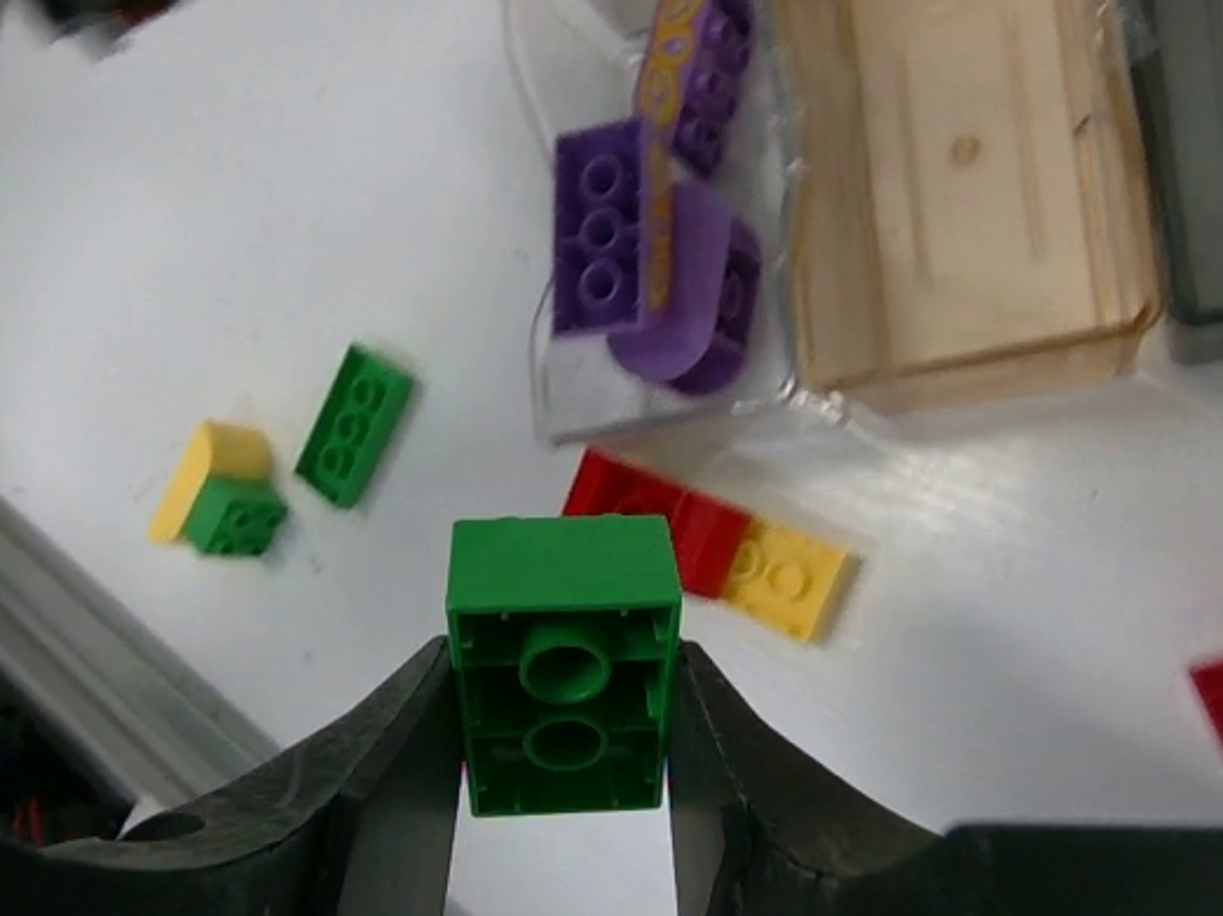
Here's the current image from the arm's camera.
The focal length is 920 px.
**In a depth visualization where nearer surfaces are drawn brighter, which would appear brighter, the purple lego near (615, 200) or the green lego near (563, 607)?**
the green lego

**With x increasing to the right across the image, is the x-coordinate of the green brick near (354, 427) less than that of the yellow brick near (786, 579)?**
yes

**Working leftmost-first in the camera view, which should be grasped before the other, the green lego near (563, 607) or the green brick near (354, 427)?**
the green brick

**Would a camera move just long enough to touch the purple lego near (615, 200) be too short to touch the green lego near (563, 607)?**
no

